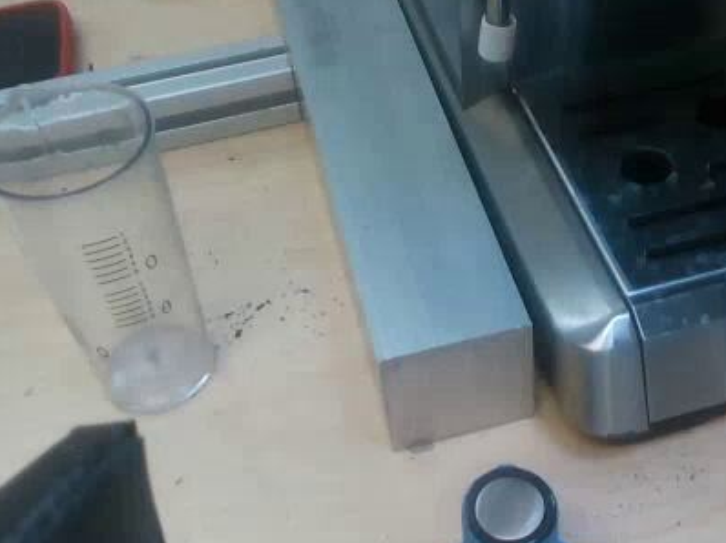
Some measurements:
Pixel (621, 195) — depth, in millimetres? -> 372
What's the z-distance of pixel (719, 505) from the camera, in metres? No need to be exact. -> 0.35
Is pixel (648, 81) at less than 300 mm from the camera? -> nope
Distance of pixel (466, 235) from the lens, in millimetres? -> 373
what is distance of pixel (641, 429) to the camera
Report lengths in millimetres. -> 358
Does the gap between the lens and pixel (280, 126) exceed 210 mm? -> yep
